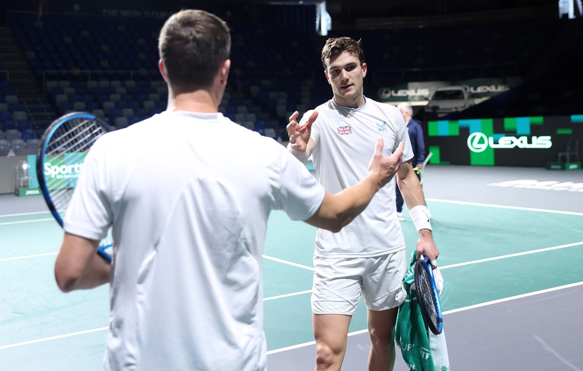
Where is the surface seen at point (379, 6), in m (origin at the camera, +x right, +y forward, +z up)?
(4.10, 31.97, 8.38)

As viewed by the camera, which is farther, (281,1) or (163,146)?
(281,1)

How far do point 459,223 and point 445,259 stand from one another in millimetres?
2576

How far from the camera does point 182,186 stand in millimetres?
1770

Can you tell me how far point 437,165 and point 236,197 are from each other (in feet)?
65.9

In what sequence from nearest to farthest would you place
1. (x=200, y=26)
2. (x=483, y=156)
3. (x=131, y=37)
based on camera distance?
(x=200, y=26) < (x=483, y=156) < (x=131, y=37)

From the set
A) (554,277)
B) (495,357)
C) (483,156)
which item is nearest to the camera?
(495,357)

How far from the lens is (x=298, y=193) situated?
6.33 feet

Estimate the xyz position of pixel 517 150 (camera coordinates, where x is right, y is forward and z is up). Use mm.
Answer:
(6362, 19234, 978)

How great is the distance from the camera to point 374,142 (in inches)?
141

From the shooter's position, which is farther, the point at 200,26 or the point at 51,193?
the point at 51,193

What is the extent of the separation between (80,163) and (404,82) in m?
25.1

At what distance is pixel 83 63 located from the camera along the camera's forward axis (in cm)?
2206

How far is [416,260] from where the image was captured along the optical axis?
3.53 meters

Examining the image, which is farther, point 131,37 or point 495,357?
point 131,37

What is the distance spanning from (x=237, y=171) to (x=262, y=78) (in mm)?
23994

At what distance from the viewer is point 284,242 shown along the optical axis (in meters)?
8.95

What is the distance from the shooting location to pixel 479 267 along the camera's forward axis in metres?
7.12

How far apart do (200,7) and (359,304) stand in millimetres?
23792

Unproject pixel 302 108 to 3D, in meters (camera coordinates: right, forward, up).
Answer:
(0.36, 23.42, 2.65)

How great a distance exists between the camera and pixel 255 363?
188 centimetres

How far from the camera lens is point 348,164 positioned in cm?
356

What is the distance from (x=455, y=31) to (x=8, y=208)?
841 inches
